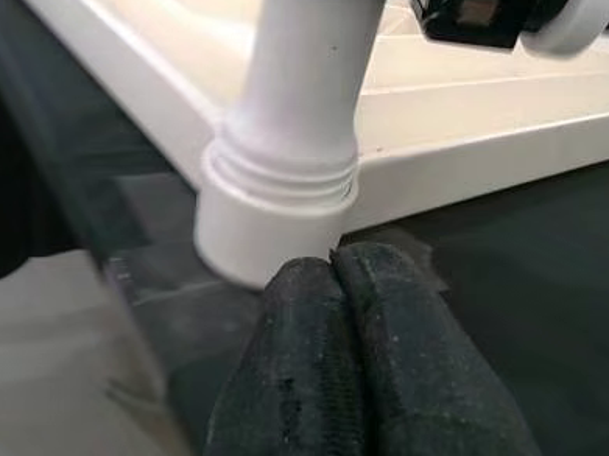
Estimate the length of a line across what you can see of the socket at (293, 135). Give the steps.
True size ≈ 4.5 cm
Edge pixels: (217, 124), (357, 145)
Apparent size = √((357 − 217)² + (145 − 124)²) = 142 px
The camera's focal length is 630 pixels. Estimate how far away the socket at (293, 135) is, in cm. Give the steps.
Depth = focal length × true size / apparent size = 630 × 4.5 / 142 = 20.0 cm
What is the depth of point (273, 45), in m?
0.17
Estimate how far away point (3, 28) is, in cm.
35.4
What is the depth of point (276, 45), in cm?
16.6
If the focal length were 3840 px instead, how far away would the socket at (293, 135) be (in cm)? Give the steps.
Depth = focal length × true size / apparent size = 3840 × 4.5 / 142 = 121.7 cm
